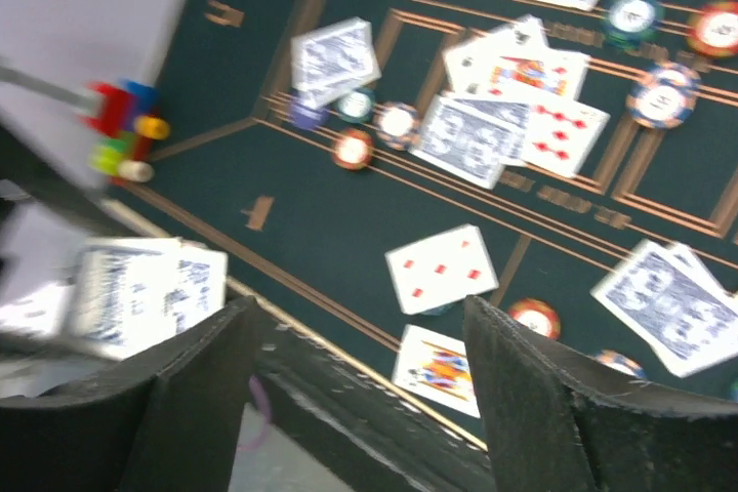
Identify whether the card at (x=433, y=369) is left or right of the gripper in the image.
right
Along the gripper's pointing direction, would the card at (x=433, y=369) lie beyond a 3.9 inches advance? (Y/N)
Y
